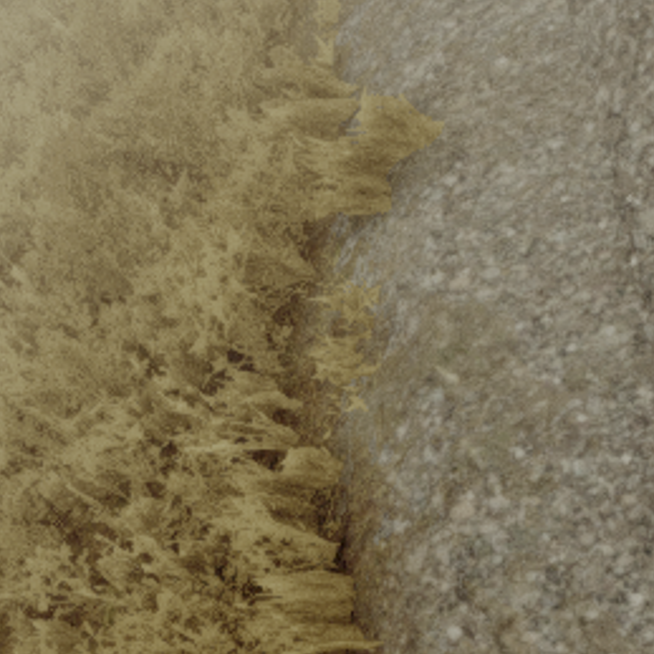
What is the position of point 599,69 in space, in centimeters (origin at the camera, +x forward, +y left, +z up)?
(370, -112, 99)

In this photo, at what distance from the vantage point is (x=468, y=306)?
331 cm

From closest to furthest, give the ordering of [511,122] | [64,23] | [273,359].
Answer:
[511,122] → [273,359] → [64,23]

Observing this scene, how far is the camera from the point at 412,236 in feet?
12.1

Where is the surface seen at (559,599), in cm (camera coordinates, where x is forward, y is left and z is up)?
(246, -74, -87)

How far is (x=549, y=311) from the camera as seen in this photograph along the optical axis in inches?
123

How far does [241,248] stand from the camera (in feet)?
13.5

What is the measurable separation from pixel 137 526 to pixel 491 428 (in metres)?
1.92

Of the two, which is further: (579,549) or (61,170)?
(61,170)

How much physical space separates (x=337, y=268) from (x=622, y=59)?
1.48 m

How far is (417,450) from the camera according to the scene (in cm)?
306

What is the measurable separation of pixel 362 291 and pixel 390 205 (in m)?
0.57

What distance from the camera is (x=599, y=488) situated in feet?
8.62

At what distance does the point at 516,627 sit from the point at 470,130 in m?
2.26

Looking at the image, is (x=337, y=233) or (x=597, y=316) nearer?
(x=597, y=316)

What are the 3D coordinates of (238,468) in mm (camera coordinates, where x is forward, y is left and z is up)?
(3529, 392, -645)

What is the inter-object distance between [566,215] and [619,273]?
38 cm

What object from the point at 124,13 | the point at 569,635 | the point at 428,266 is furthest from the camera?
the point at 124,13

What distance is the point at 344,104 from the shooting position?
4560 mm

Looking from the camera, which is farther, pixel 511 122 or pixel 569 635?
pixel 511 122

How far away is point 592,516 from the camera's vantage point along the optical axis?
2.58 m

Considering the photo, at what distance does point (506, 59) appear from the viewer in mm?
4042

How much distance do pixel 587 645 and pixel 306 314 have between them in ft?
7.85
